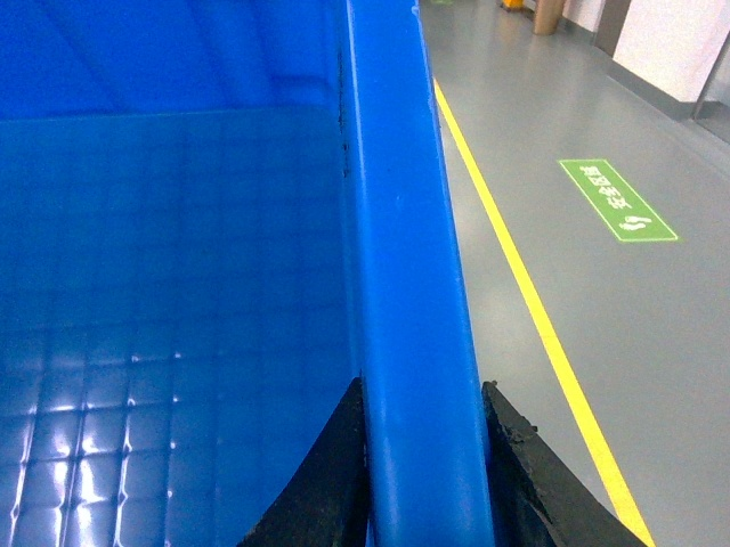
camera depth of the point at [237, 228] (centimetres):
25.0
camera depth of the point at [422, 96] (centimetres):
8.9
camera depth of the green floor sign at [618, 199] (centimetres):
207.9
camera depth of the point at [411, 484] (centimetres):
6.8
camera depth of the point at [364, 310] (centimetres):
7.6
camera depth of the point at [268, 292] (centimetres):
23.8
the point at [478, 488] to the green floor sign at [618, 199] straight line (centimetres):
232.2
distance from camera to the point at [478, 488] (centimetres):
7.1
